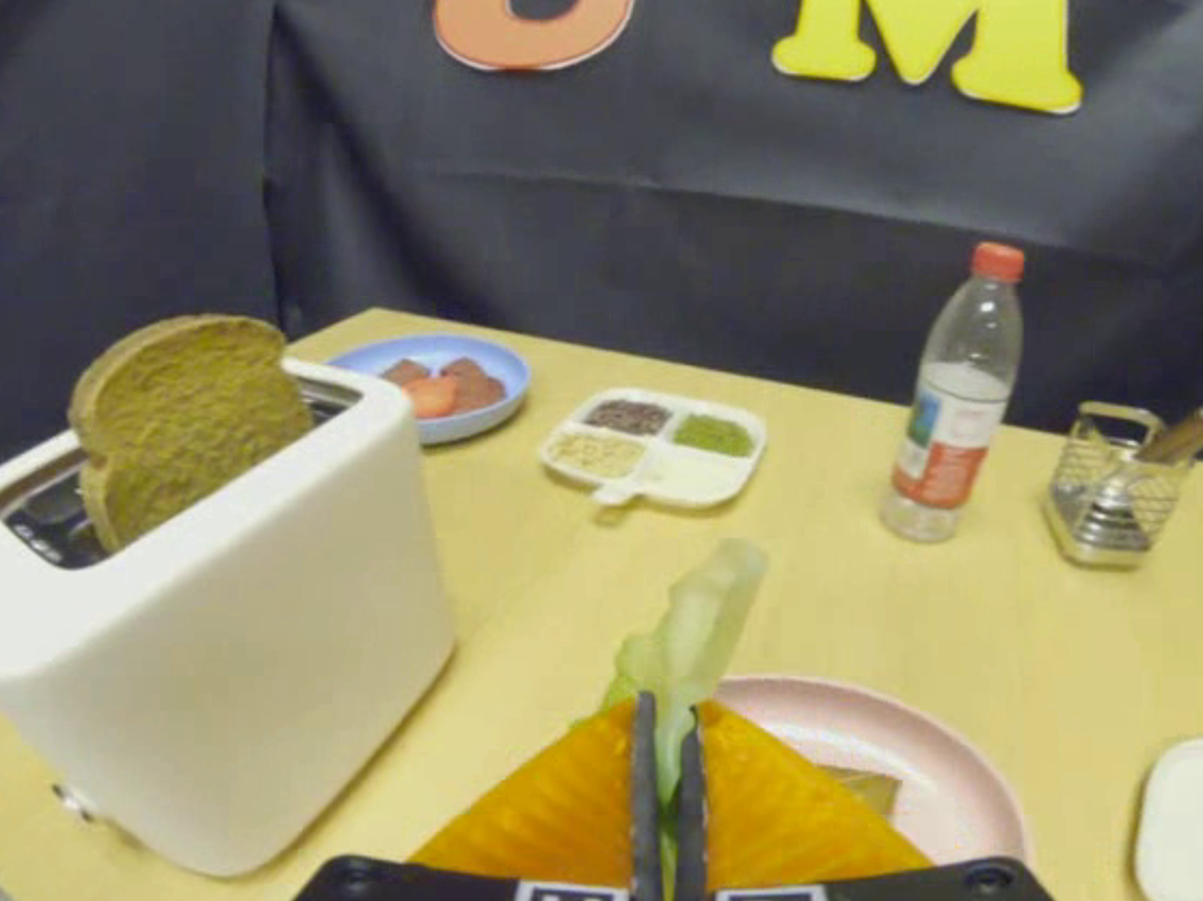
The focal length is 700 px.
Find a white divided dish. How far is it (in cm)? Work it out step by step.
Pixel: (659, 450)
Edge pixels: (541, 445), (761, 452)
Span in the image = √((761 - 541)² + (452 - 445)²) = 220 px
Real span ≈ 17.4 cm
Depth = focal length × real span / span in the image = 700 × 17.4 / 220 = 55.4 cm
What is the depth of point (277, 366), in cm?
23.3
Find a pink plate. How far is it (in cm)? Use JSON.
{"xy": [918, 748], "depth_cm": 26.6}
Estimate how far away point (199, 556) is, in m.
0.156
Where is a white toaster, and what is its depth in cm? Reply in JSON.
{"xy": [201, 642], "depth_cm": 15.5}
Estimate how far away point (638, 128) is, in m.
0.761
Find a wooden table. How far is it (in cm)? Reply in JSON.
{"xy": [1024, 619], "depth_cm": 39.8}
